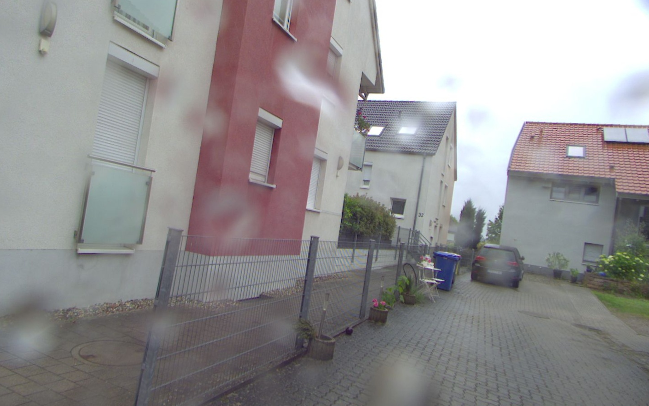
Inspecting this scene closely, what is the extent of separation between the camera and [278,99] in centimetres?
839

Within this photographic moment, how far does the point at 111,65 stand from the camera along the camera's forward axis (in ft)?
18.6

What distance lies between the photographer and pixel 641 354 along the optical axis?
893 centimetres

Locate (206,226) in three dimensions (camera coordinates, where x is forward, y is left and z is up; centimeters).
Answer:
(708, 190, -36)

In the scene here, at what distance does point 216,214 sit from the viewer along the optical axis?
704 centimetres

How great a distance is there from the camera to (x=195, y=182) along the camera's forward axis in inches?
284

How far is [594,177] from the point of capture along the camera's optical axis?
25.8 m

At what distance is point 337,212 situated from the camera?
13201mm

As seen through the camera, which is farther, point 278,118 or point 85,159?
point 278,118

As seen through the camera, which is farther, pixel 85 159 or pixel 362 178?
pixel 362 178

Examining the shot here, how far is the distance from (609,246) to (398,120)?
13693 millimetres

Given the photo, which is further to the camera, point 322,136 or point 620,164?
point 620,164

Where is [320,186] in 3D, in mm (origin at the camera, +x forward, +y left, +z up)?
(12141, 136, 432)

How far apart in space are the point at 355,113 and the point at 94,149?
9196mm

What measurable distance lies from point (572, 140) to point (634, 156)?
3569 millimetres

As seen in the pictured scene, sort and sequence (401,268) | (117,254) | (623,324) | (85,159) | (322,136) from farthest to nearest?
(623,324), (322,136), (401,268), (117,254), (85,159)

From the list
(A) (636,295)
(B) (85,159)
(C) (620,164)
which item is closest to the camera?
(B) (85,159)

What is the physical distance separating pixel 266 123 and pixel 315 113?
1968mm

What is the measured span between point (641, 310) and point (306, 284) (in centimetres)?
1270

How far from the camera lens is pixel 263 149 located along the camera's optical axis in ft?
27.5

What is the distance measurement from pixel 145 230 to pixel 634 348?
989cm

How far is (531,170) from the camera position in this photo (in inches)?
1079

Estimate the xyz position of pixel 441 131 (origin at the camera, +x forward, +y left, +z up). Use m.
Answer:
(27.40, -6.97, 4.13)
